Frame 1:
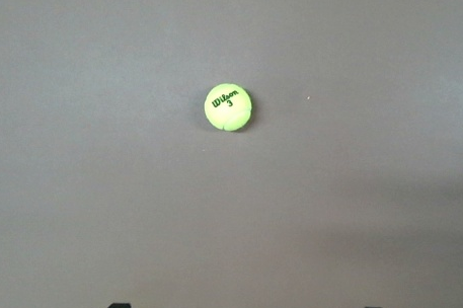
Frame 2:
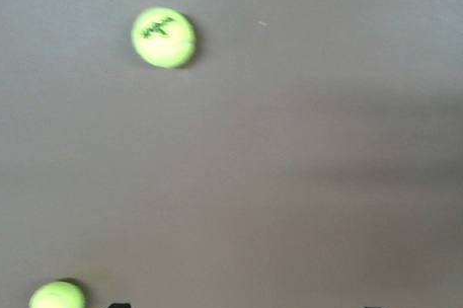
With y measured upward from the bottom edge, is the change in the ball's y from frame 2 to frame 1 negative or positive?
negative

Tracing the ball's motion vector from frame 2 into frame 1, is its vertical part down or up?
down

